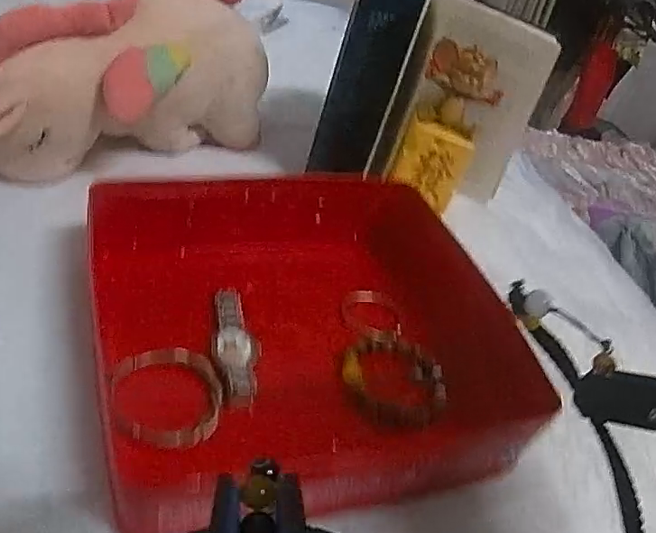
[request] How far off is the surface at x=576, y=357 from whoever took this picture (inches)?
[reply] Approx. 17.6 in.
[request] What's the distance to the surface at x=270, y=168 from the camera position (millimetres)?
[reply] Approx. 542 mm.
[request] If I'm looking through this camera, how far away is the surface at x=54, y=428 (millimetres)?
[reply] Approx. 270 mm.
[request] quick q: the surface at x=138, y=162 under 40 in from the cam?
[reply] Yes.
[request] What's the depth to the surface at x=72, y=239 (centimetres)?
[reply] Approx. 38.9 cm.
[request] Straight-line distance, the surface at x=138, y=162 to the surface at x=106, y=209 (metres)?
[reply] Approx. 0.147 m.
